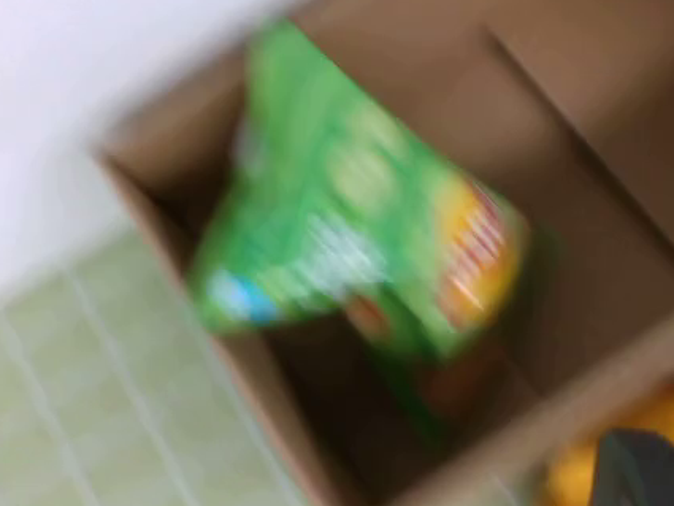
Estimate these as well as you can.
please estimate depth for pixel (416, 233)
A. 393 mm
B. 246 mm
A
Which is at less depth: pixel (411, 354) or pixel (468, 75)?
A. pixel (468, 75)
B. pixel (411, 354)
B
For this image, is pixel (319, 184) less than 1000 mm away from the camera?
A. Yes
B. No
A
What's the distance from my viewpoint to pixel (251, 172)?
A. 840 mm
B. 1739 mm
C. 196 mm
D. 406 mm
D
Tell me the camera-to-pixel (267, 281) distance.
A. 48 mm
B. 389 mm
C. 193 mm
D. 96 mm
B
